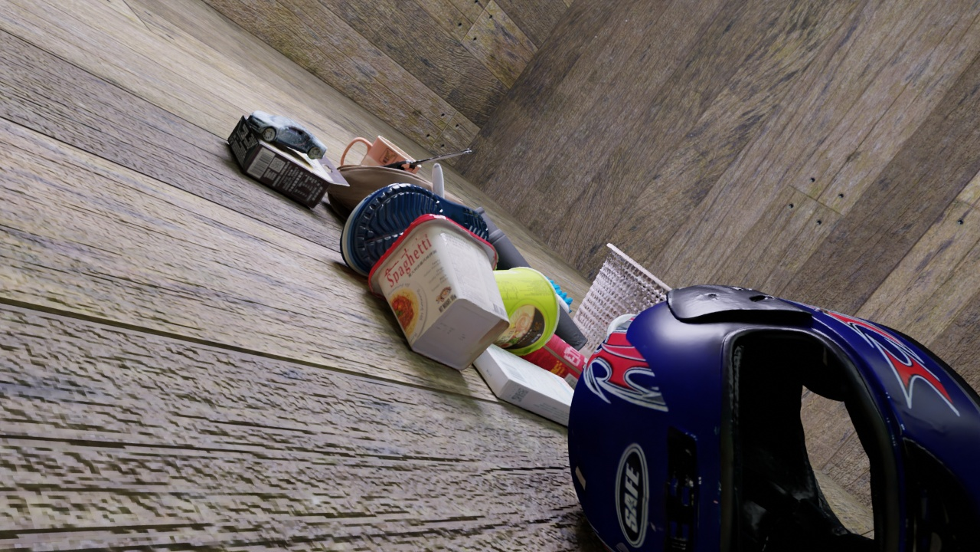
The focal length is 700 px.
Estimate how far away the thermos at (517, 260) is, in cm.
100.4
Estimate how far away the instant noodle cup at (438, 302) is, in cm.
71.7
